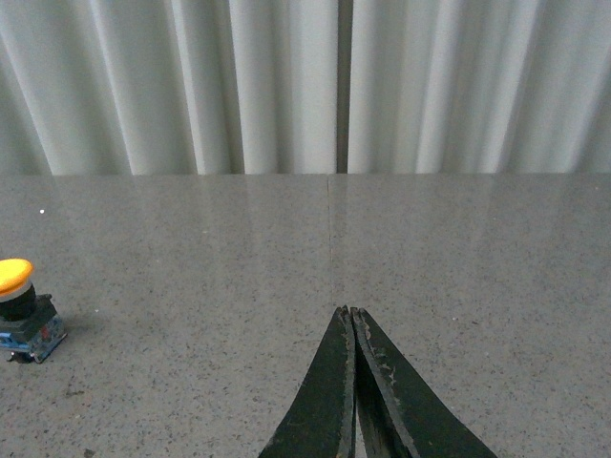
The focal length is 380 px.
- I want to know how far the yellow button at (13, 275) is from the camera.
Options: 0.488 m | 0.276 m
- 0.276 m
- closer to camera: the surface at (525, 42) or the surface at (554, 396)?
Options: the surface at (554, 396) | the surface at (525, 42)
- the surface at (554, 396)
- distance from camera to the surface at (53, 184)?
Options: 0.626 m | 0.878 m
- 0.626 m
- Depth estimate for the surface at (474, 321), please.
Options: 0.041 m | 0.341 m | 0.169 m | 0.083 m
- 0.341 m
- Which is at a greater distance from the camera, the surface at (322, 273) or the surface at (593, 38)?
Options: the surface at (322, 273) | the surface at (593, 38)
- the surface at (593, 38)
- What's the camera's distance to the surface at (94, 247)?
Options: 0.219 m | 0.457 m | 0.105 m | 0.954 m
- 0.457 m
